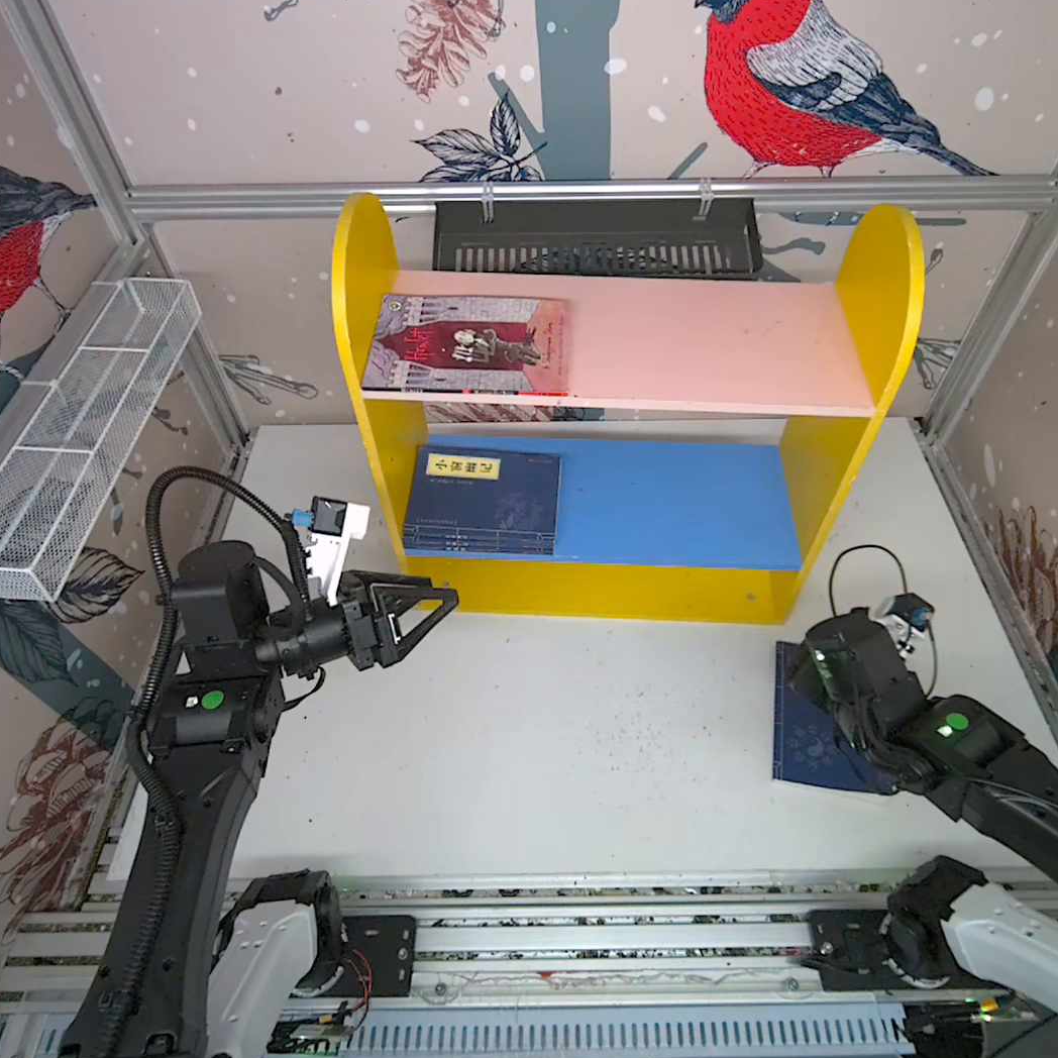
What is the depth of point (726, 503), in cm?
94.4
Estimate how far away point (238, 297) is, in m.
1.085
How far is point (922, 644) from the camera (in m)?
0.703
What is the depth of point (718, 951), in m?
0.759
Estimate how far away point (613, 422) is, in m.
1.254
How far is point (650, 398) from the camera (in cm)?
69.5
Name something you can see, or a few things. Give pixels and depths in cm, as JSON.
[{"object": "red illustrated book", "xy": [423, 342], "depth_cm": 73.3}, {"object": "yellow pink blue shelf", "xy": [707, 429], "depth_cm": 121.4}, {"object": "black mesh tray", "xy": [527, 238], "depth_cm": 96.8}, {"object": "white wire mesh basket", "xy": [29, 529], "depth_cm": 71.3}]
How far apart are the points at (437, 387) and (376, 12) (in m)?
0.458
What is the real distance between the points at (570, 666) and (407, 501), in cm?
30.0
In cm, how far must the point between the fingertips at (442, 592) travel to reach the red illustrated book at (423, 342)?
24.8
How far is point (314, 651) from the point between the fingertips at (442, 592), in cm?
12.9
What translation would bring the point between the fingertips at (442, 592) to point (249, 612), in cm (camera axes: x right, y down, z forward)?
-13.6, 0.0, -11.4
